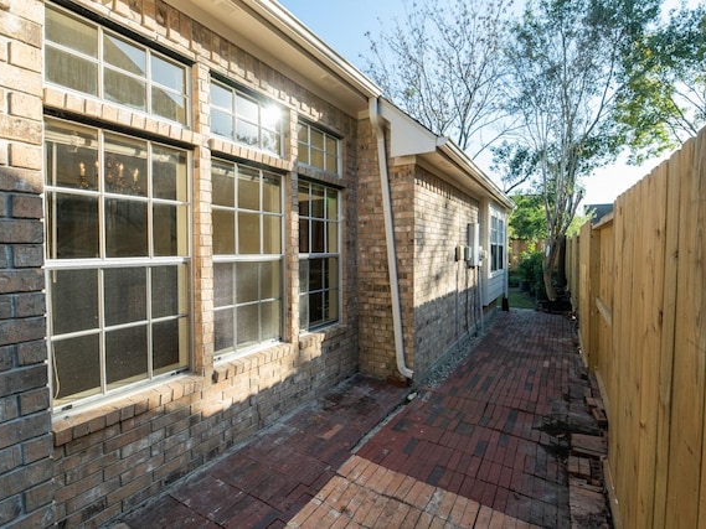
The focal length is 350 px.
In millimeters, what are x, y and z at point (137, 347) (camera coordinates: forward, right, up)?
(2739, -1690, -651)

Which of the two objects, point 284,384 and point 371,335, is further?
point 371,335

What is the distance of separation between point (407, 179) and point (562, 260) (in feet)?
33.3

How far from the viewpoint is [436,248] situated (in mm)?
5499

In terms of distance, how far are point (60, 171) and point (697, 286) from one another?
10.9ft

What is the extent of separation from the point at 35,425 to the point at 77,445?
57cm

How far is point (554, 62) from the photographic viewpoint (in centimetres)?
1023

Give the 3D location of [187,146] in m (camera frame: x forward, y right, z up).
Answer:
(2.99, -1.41, 1.01)

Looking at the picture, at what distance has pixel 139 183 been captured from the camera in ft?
8.96

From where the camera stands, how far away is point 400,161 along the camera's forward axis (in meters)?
4.71

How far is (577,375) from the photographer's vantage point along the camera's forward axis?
525 cm

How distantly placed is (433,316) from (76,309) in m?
4.45

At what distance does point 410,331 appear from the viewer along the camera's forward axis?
4761 millimetres

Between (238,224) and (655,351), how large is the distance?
3.29m

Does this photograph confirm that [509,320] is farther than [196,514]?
Yes

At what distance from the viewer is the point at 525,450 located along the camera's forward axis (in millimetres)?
3329

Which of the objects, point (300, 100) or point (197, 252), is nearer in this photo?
point (197, 252)

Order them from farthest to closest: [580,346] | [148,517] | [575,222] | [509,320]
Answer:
1. [575,222]
2. [509,320]
3. [580,346]
4. [148,517]

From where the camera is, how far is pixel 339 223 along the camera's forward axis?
4.87m

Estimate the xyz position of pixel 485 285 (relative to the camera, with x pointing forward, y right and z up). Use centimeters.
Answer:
(889, 343, -55)

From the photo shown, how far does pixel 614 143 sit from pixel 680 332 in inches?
571

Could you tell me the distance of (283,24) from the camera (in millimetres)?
3134

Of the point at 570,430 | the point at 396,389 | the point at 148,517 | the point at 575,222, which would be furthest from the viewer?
the point at 575,222
